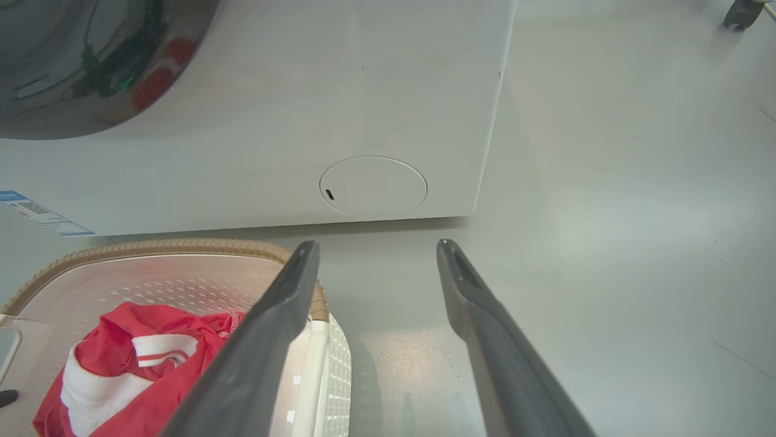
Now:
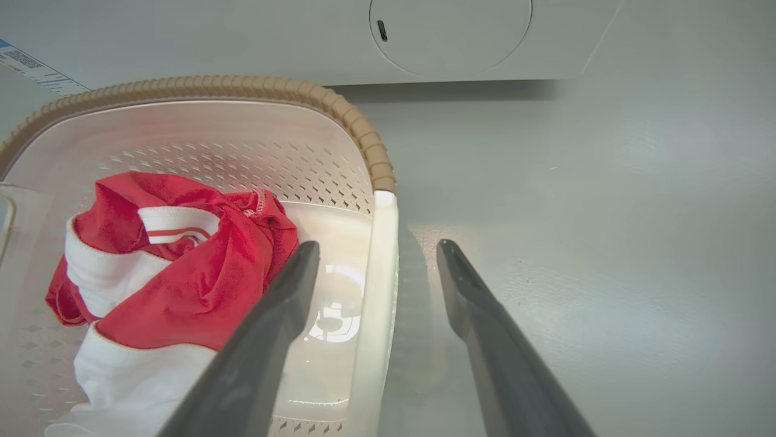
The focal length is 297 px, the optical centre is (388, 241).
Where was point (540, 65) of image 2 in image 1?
[445, 209]
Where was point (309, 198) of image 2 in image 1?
hidden
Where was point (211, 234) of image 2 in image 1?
[189, 355]
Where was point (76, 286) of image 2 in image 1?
[66, 408]
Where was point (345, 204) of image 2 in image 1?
hidden
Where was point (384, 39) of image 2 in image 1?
[332, 198]
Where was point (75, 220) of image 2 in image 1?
[76, 347]
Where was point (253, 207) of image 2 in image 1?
[227, 329]
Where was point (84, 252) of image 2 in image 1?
[81, 376]
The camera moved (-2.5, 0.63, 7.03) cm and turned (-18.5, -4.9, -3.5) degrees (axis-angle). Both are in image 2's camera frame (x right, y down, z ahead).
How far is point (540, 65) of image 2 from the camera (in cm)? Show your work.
Match in image 1: (445, 209)
Lens distortion: small
Corrected for the turn = (445, 209) rotated by (18.5, 4.9, 3.5) degrees = (484, 108)
Disparity in x = 484 − 540 = -56 px
Pixels from centre = 484 − 388 = 96 px
Depth = (focal length × move right − pixels from centre × move ahead) ÷ disparity = (297 × (-2.5) − 96 × 7.03) ÷ (-56) = (-742.5 − 674.88) ÷ (-56) = -1417.38 ÷ (-56) = 25.3 cm
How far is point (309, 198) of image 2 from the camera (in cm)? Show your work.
Match in image 1: hidden, so can't triangulate
Depth by eye ≈ 25.7 cm
